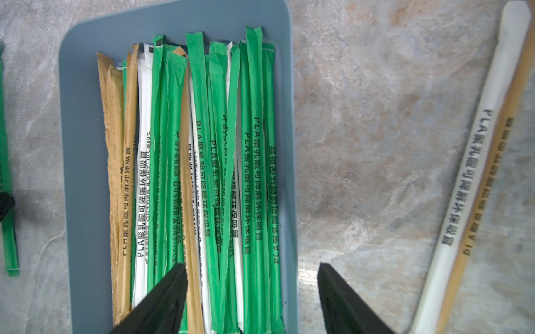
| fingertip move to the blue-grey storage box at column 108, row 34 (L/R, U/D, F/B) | 5 inches left, then 4 inches up, then 5 inches forward |
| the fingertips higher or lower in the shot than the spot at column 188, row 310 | higher |
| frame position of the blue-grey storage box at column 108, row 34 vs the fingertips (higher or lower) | higher |
